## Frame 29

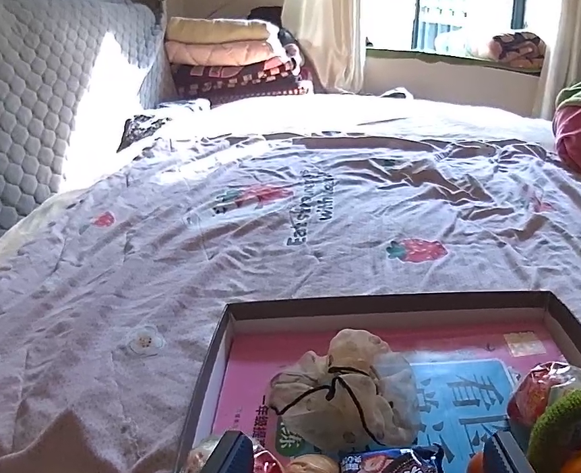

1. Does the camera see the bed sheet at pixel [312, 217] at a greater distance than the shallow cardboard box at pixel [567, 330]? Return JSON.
{"estimate": true}
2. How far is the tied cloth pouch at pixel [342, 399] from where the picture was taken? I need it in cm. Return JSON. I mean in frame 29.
{"estimate_cm": 22.7}
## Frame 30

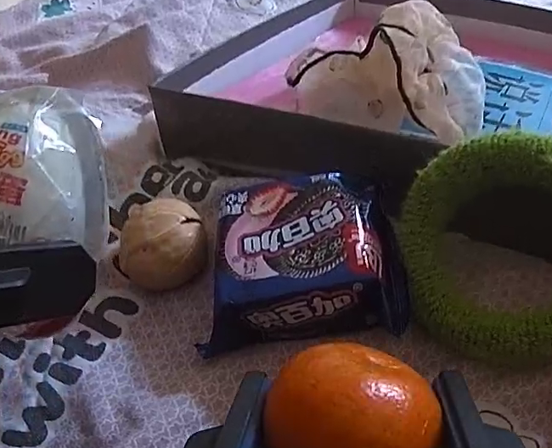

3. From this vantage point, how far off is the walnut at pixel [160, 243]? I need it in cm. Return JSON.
{"estimate_cm": 17.8}
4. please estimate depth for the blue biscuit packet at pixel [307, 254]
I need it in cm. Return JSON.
{"estimate_cm": 15.8}
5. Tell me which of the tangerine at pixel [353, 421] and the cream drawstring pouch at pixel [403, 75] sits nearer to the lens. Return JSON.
{"estimate": "tangerine"}
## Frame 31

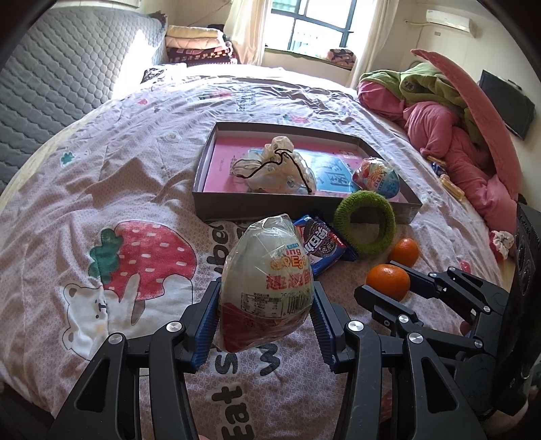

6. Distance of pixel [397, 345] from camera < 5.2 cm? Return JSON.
{"estimate": false}
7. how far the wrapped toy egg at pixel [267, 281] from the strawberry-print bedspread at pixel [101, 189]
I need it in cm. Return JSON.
{"estimate_cm": 27.5}
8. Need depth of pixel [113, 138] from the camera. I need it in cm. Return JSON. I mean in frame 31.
{"estimate_cm": 30.5}
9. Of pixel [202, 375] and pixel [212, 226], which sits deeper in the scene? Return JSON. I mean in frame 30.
{"estimate": "pixel [212, 226]"}
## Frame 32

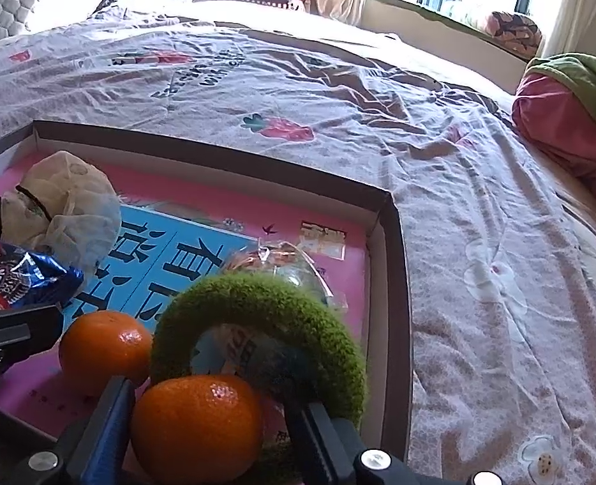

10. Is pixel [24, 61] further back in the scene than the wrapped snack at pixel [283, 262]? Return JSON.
{"estimate": true}
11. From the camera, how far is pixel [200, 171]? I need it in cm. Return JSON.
{"estimate_cm": 27.4}
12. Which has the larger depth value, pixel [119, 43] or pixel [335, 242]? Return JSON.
{"estimate": "pixel [119, 43]"}
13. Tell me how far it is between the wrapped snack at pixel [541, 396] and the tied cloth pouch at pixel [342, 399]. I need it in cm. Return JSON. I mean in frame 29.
{"estimate_cm": 12.3}
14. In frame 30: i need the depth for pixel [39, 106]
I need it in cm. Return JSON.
{"estimate_cm": 12.4}
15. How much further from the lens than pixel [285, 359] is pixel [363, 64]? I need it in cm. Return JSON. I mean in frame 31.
{"estimate_cm": 177.8}
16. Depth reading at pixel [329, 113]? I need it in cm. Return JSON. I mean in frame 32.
{"estimate_cm": 46.6}
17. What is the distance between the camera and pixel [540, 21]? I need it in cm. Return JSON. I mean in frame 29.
{"estimate_cm": 248.5}
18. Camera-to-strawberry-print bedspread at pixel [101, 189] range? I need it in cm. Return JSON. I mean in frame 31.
{"estimate_cm": 21.7}
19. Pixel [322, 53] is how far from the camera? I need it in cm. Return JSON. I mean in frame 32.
{"estimate_cm": 73.0}
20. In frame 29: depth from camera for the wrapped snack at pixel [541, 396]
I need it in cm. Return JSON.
{"estimate_cm": 20.2}
